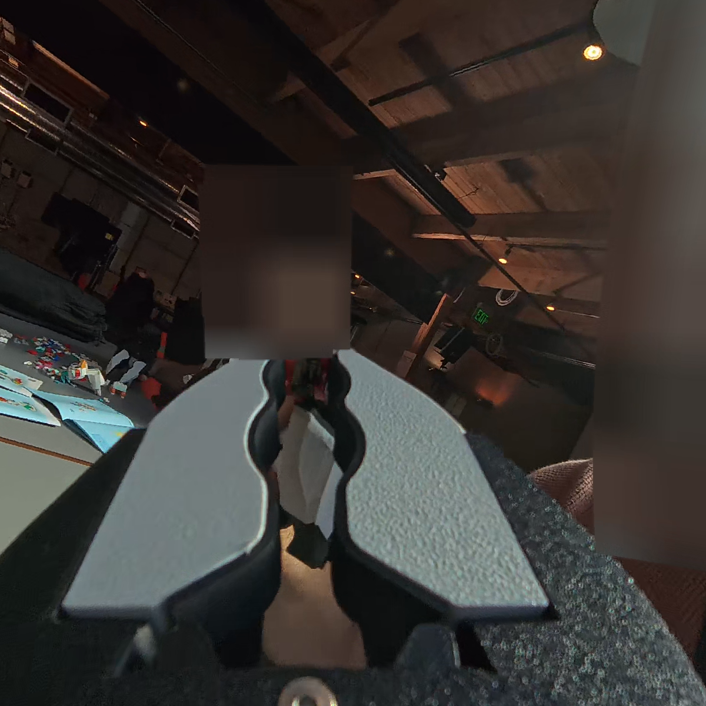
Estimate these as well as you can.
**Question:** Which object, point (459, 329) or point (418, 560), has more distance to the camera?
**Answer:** point (459, 329)

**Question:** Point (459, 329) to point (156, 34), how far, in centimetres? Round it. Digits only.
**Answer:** 383

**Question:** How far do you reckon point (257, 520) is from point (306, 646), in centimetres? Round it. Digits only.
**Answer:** 39

